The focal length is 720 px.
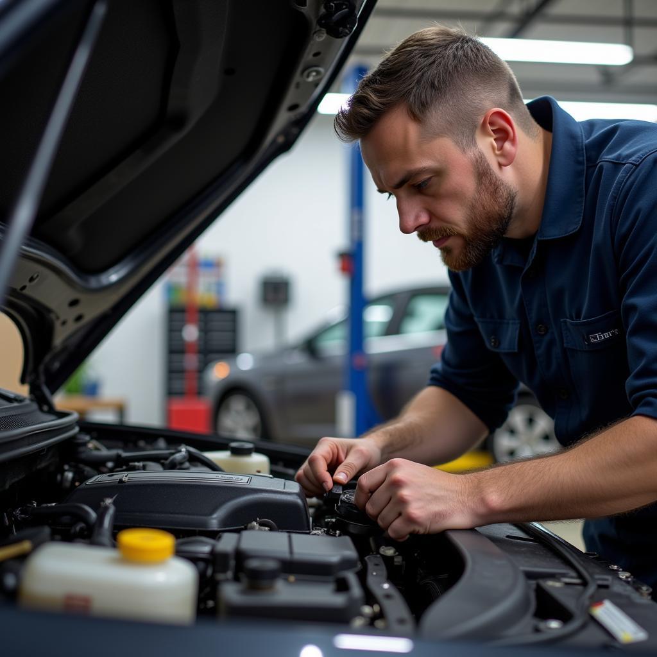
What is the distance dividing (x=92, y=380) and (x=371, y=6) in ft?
22.4

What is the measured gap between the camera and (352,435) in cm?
439

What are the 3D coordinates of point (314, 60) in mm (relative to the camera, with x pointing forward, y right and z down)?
(1339, -27, -500)

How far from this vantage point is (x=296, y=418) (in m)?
5.35

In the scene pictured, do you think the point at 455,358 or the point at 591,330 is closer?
the point at 591,330

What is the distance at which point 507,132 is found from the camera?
4.54 feet

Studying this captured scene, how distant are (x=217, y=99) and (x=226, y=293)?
7531mm

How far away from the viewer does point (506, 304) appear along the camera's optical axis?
1.57 m

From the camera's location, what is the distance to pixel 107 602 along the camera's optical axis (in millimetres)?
663

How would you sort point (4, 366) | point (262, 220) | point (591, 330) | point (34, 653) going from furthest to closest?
point (262, 220)
point (4, 366)
point (591, 330)
point (34, 653)

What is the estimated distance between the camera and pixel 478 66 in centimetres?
140

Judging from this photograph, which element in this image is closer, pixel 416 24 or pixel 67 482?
pixel 67 482

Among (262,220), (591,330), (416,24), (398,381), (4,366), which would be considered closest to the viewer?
(591,330)

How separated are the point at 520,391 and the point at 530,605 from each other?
3693 mm

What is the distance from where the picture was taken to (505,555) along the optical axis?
3.17ft

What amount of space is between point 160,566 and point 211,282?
8189mm

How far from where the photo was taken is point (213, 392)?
595 cm

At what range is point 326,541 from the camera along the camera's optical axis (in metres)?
0.95

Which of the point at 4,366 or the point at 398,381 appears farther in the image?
the point at 398,381

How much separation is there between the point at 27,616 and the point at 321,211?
8.69 metres

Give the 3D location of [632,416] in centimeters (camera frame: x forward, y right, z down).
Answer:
(109, 46, 13)

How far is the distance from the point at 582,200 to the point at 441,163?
0.29 meters

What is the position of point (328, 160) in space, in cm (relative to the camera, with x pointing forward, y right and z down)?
(916, 0, -215)
